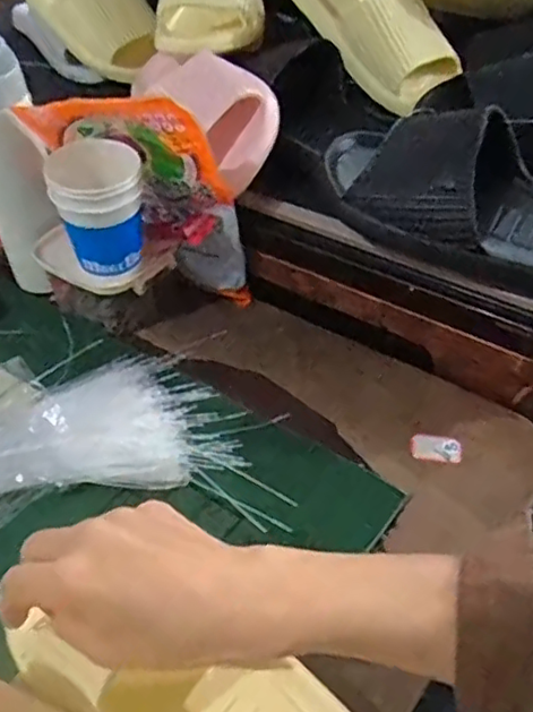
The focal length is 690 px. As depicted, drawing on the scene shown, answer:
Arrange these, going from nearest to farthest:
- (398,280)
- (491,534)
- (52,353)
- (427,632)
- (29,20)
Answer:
1. (427,632)
2. (491,534)
3. (398,280)
4. (52,353)
5. (29,20)

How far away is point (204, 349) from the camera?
0.621 meters

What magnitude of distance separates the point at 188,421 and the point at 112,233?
179 millimetres

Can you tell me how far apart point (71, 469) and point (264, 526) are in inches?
5.65

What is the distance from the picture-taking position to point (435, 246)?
49.5cm

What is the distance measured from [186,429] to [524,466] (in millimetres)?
249

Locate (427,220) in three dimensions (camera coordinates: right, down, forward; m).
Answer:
(0.114, -0.096, 0.484)

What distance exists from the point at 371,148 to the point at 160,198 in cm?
20.6

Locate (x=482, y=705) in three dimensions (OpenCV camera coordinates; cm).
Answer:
(10.0, 16.1, 31.4)

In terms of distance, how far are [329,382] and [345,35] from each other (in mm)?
336

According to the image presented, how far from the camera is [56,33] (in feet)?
2.567

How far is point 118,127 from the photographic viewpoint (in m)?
0.545

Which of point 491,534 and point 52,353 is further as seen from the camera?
point 52,353

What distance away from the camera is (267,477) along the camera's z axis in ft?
1.603

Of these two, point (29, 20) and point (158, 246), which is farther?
point (29, 20)

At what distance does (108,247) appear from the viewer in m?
0.581

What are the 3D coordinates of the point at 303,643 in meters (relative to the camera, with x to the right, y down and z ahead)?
(0.017, 0.129, 0.309)

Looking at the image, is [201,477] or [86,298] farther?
[86,298]

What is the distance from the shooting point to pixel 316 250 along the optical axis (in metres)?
0.590

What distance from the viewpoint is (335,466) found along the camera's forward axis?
49.6cm

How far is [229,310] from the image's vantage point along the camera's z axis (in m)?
0.660

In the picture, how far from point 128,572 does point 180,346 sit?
33.4 cm

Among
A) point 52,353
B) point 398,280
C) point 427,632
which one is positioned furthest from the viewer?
point 52,353
